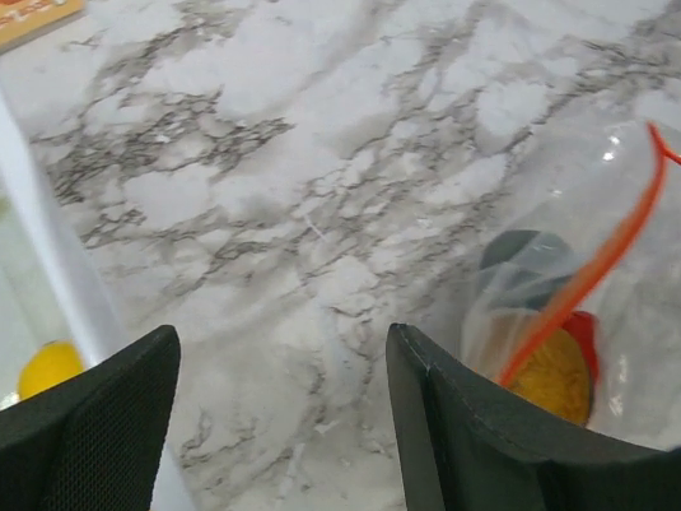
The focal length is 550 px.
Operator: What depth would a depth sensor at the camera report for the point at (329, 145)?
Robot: About 15.7 in.
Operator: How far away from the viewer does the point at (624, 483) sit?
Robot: About 1.8 in.
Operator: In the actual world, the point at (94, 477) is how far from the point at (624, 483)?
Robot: About 3.0 in.
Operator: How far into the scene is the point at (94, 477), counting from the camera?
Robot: About 3.4 in.
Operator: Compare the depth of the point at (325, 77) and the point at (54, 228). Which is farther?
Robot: The point at (325, 77).
